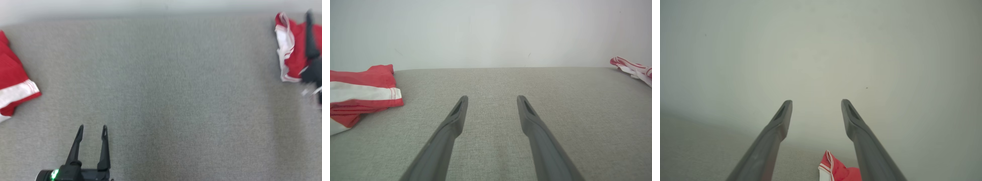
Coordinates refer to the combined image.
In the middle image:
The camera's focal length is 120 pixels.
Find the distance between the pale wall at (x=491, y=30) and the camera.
50.4 cm
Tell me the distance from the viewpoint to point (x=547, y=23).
50.7 cm
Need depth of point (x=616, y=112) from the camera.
22.8 cm
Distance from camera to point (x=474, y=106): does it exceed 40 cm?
no
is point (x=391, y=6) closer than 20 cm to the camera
no
